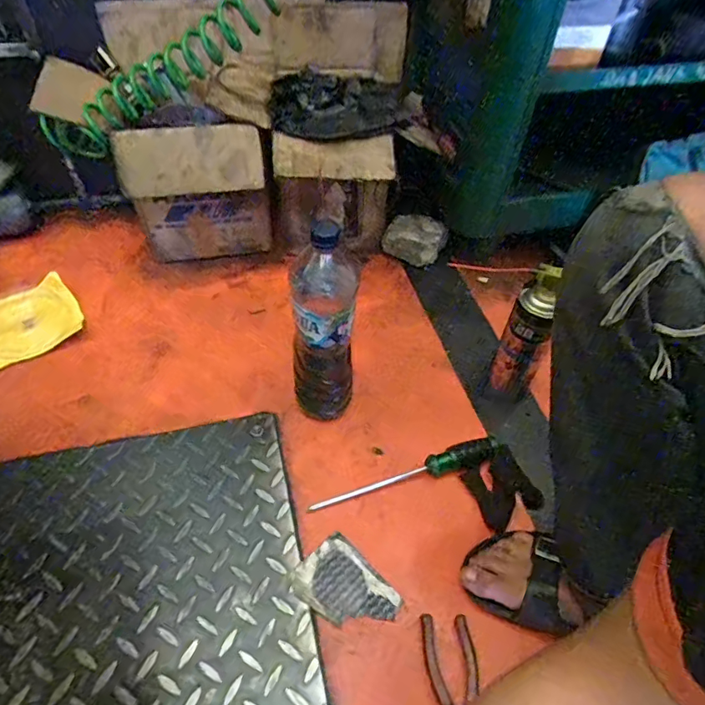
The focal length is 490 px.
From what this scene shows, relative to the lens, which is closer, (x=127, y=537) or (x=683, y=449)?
(x=683, y=449)

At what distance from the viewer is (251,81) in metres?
0.881

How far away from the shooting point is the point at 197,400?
2.435ft

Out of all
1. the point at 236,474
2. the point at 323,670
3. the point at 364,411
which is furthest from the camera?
the point at 364,411

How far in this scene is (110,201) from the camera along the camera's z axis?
105.2 cm

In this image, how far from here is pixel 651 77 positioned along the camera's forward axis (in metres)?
0.780

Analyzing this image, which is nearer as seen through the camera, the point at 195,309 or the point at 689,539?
the point at 689,539

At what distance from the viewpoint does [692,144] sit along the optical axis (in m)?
0.800

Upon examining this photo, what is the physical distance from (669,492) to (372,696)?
0.366 meters

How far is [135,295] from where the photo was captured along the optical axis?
895 millimetres

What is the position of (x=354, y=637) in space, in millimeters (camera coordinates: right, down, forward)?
(2, 320, 552)

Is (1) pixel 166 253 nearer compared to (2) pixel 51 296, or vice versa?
(2) pixel 51 296

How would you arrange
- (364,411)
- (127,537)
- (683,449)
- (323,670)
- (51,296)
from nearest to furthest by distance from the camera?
(683,449) → (323,670) → (127,537) → (364,411) → (51,296)

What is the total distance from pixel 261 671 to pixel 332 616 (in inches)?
3.59

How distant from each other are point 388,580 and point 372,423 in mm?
222

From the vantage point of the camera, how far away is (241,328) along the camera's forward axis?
842mm

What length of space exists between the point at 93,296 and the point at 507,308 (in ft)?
2.470

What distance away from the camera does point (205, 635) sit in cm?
54.2

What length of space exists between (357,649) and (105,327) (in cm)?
63.5

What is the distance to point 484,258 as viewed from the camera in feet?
3.142

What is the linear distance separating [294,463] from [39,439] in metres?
0.376

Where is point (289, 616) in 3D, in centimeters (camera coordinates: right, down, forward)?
(-7.2, 29.9, 55.9)

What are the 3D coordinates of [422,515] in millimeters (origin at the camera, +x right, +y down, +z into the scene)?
(92, 215, 648)
